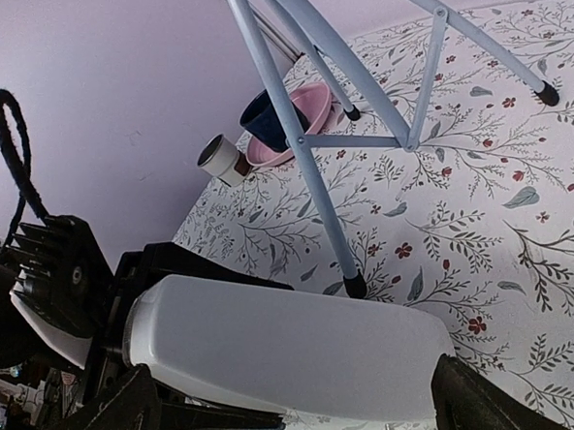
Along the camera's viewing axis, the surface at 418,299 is 25.9 cm out.
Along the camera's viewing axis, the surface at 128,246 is 75.8 cm out.
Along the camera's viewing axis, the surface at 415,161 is 34.5 cm out.
